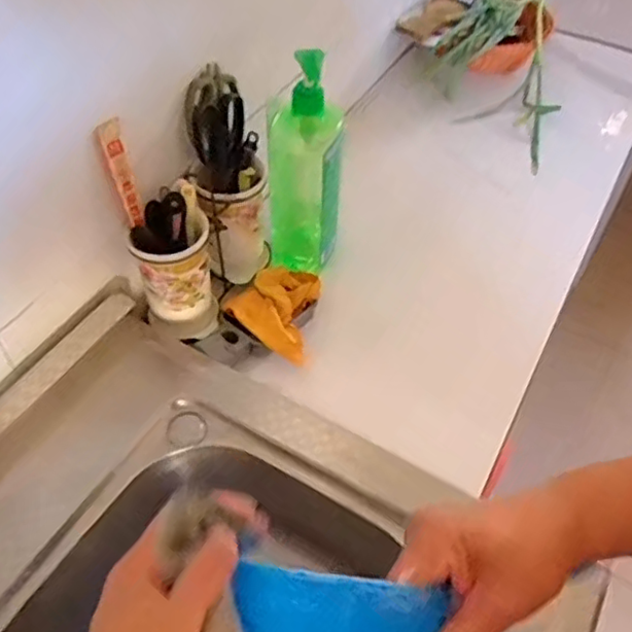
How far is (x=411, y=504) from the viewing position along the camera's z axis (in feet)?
1.915

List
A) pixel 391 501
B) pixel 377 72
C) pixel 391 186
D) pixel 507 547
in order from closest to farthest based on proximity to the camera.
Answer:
pixel 507 547 → pixel 391 501 → pixel 377 72 → pixel 391 186

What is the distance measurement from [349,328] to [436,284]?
0.650 feet

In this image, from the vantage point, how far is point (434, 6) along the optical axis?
1123 millimetres

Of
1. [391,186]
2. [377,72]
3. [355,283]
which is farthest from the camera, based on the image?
[355,283]

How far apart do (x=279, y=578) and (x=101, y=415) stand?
0.397m

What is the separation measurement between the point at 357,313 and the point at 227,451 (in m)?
0.681

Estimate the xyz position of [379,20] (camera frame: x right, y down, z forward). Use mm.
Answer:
(102, -476, 1040)

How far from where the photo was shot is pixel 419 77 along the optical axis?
1.061m

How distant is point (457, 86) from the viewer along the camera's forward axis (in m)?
1.075

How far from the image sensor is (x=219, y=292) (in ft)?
2.621

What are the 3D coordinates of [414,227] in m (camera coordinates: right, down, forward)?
(0.176, -0.158, 1.158)

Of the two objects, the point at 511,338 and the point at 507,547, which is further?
the point at 511,338

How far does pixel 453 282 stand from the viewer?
1191 mm

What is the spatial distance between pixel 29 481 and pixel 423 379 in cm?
85.0

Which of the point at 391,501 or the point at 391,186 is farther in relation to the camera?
the point at 391,186

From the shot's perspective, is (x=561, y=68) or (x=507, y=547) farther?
(x=561, y=68)

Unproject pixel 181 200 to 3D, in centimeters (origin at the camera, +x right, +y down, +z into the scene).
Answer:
(-13.8, -11.9, 66.4)

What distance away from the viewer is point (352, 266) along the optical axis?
1.230 meters

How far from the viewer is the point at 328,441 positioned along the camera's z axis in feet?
2.055

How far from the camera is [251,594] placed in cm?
30.9

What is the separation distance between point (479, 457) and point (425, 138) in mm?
645

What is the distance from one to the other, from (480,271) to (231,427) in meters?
0.674
